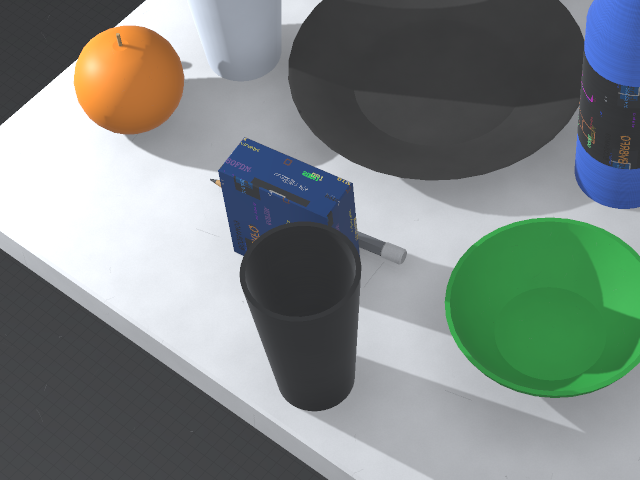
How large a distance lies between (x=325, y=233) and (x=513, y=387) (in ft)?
0.449

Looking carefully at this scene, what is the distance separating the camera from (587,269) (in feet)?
3.233

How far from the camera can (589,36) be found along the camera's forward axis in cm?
93.4

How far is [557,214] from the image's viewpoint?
3.374ft

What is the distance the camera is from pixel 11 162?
1088 mm

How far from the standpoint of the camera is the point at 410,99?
1089mm

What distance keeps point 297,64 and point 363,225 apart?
130 millimetres

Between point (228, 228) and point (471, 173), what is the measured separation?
158 millimetres

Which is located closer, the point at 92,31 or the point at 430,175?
the point at 430,175

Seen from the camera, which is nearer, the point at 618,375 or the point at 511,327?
the point at 618,375

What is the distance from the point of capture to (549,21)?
1.104m

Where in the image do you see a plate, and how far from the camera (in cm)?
(437, 82), 109.6 cm

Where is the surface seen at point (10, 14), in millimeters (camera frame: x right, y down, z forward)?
(-385, -281, 2039)

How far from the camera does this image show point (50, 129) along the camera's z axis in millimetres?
1102

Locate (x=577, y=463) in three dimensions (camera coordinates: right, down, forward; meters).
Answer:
(0.145, 0.126, 0.924)

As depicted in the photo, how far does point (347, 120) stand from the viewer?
3.525ft

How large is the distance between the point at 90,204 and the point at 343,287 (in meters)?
0.219

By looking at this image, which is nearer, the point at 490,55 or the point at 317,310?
the point at 317,310
